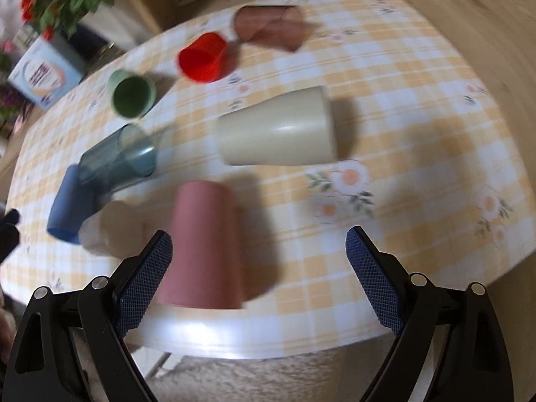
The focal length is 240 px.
In which direction, leftward or rightward from the camera, would a sideways sweep of the beige cup at [289, 128] bring it into contact with the blue cup at [74, 204]?
Leftward
If someone who confuses left with right were asked to point at the object on the left here, which would they point at, the pink cup at [204, 277] or the blue cup at [74, 204]?
The pink cup
If the green cup at [131, 92] and the beige cup at [289, 128] swapped places, would the green cup at [131, 92] end up farther from the camera than it is now?
No
To set a cup down as far from the green cup at [131, 92] as possible, which side of the image should it go on, left or right?
Right
If you removed whichever of the green cup at [131, 92] or the beige cup at [289, 128] is further left in the image, which would remain?
The beige cup
If the blue cup at [74, 204] is ranked as less distant from the camera than the pink cup at [204, 277], is that ranking wrong or correct?
Wrong
